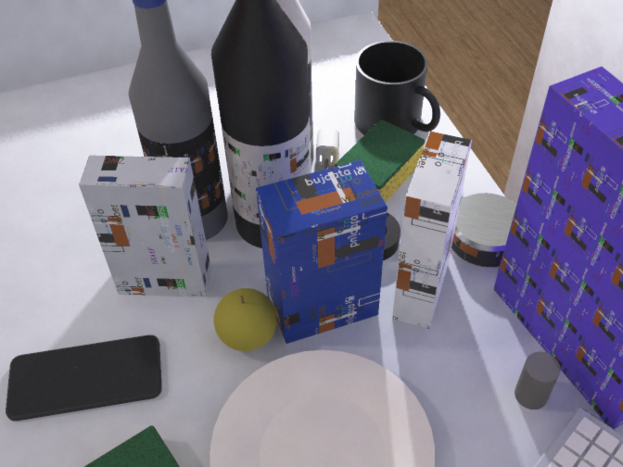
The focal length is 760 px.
Please report the distance between the lens and the charger at pixel [327, 146]. Around 900 mm.
Give the depth of the can at pixel [483, 228] relative to the camera. That's 807 mm.
I'd like the distance from the camera to pixel [387, 238]. Depth: 821 mm.
does the camera sit more than 1600 mm from the mug at pixel [392, 96] No.
dist the charger at pixel [327, 146] to the mug at pixel [392, 96]? About 96 mm.
For this image, determine the depth of pixel [525, 269]. About 725 mm from the camera.
